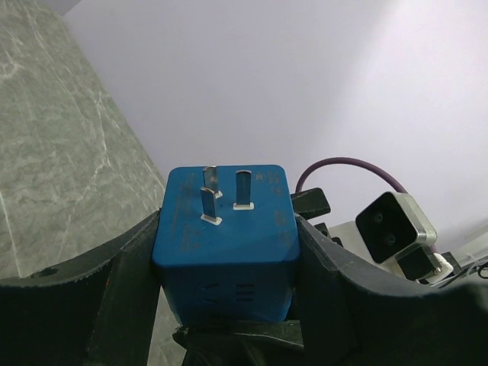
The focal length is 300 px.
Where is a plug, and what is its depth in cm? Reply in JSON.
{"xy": [226, 253], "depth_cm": 11.7}
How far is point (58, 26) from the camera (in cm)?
64.3
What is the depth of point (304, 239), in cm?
11.5
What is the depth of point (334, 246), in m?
0.10
